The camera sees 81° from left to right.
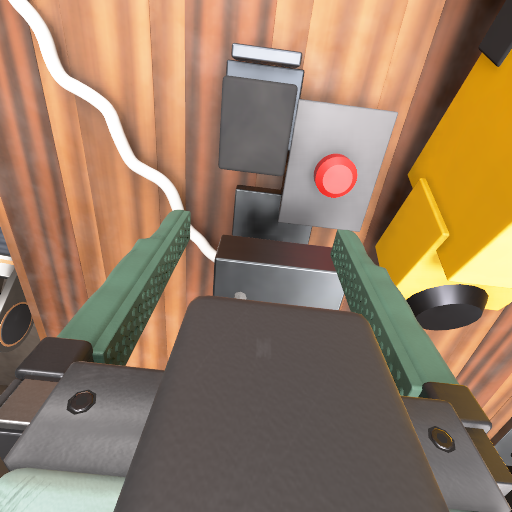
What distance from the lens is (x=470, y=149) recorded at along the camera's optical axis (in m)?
0.216

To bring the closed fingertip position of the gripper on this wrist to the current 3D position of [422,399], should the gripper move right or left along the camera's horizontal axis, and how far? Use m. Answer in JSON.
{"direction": "right", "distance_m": 0.032}

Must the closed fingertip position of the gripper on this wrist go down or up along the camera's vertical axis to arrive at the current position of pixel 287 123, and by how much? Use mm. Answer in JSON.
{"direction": "up", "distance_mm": 53}

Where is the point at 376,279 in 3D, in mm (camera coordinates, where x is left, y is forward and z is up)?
(-49, 122, -10)

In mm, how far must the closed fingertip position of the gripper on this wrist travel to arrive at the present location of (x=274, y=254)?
60

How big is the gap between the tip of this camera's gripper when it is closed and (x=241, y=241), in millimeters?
71

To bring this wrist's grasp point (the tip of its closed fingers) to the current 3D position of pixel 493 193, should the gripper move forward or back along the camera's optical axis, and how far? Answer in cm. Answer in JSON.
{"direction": "forward", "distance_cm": 2.2}

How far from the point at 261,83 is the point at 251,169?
0.132 feet

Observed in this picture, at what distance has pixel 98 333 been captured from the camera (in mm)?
81

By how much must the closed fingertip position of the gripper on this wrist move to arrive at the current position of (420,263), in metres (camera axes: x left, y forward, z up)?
(-0.139, 0.089, -0.019)

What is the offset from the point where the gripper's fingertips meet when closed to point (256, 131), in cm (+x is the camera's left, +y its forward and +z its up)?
(0.3, -1.8, 5.0)

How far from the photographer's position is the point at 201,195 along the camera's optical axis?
1.227 feet

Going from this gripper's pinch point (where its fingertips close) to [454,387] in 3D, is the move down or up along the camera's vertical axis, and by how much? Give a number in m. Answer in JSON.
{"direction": "down", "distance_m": 0.047}

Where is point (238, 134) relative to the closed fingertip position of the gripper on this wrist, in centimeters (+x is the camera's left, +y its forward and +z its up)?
(1.3, -1.7, 4.9)

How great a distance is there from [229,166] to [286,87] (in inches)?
1.84

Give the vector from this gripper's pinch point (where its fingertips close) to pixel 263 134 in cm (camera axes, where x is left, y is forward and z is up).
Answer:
(0.0, -1.8, 4.9)

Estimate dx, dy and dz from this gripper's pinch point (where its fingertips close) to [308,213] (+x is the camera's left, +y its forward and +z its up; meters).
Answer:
(-0.054, 0.159, 0.034)

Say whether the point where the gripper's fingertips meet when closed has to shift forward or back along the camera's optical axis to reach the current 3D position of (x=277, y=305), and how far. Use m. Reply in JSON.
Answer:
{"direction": "back", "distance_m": 0.118}

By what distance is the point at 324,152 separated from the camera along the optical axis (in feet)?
0.966

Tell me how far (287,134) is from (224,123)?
32 mm
